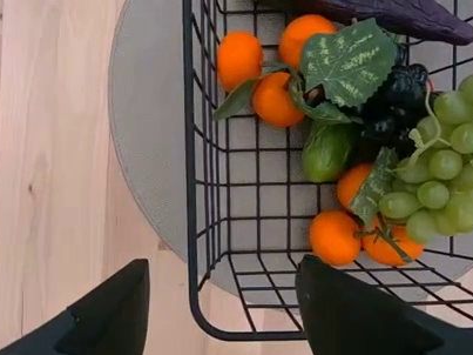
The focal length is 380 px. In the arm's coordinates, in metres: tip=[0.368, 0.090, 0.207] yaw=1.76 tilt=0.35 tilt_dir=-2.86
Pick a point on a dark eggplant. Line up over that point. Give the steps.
Dark eggplant: at (439, 22)
Spot straight below the gripper: (210, 231)
Error right in the picture ≈ 0.151 m
Error up in the picture ≈ 0.144 m
Picture right, in the arm's axes = (cos(yaw), sin(yaw)) = (cos(1.76), sin(1.76)) = (-0.188, 0.982)
Picture up, in the arm's axes = (-sin(yaw), cos(yaw)) = (-0.982, -0.188)
Move = error right × picture right + error up × picture up = 0.151 × (-0.188, 0.982) + 0.144 × (-0.982, -0.188) = (-0.170, 0.121) m
Target = tip + move = (0.368, 0.090) + (-0.170, 0.121) = (0.198, 0.211) m
Distance to move = √((-0.170)² + 0.121²) = 0.209 m
Lined up to begin with (within 0.02 m)? 0.209 ≥ 0.02, so no
